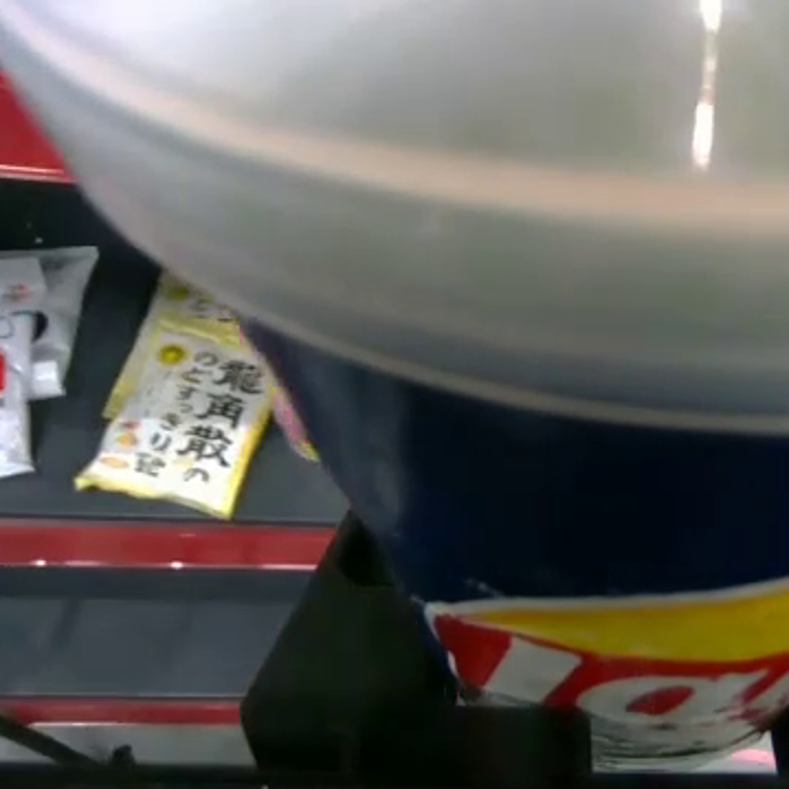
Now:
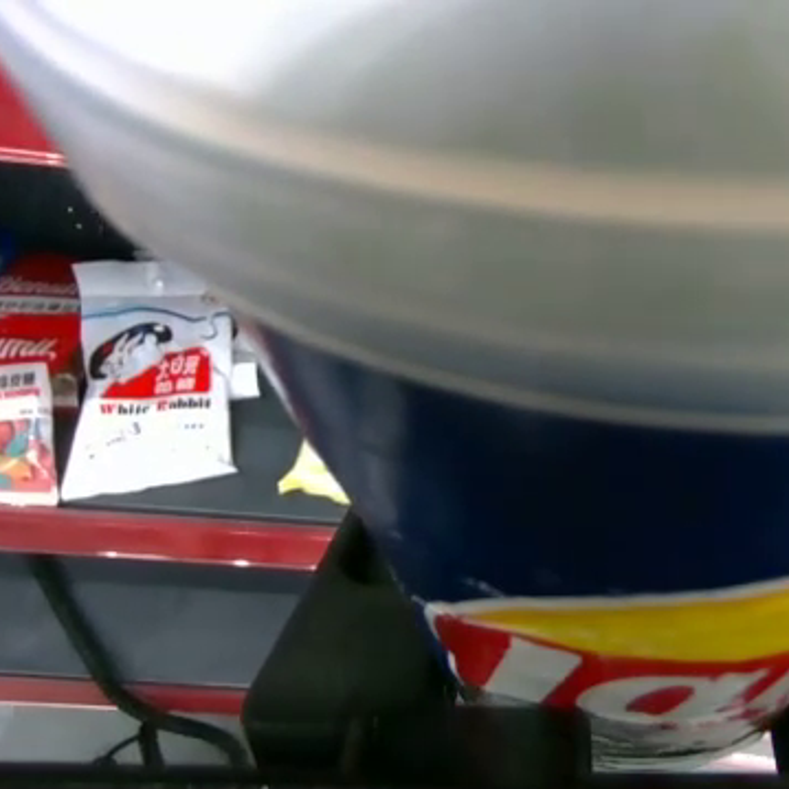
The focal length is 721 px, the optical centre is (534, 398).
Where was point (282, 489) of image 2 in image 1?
[78, 486]
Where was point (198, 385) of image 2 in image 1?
out of view
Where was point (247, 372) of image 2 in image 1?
[48, 371]
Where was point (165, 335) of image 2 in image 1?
out of view
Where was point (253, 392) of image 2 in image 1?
[57, 391]
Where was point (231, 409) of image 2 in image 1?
[31, 409]
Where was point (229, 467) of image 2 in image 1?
[24, 466]
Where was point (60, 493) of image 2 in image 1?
out of view
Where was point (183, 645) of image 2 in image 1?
[39, 654]
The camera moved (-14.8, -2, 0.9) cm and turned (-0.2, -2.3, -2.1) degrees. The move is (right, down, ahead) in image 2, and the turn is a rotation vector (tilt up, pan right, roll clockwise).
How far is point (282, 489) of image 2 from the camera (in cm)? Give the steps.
In image 1: (78, 486)
Lens distortion: small
With the camera's turn undone = (78, 486) rotated by (0.2, 2.3, 2.1) degrees = (115, 466)
Parallax in x = 115 - 282 = -167 px
Pixels from centre = 115 - 534 = -419 px
Depth = (focal length × move right - pixels from centre × move ahead) / parallax = (721 × (-14.8) - (-419) × 0.9) / (-167) = (-10670.8 - (-377.1)) / (-167) = -10293.7 / (-167) = 61.6 cm
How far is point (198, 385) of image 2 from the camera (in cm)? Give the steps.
In image 1: out of view, so can't triangulate
Estimated depth ≈ 62.4 cm
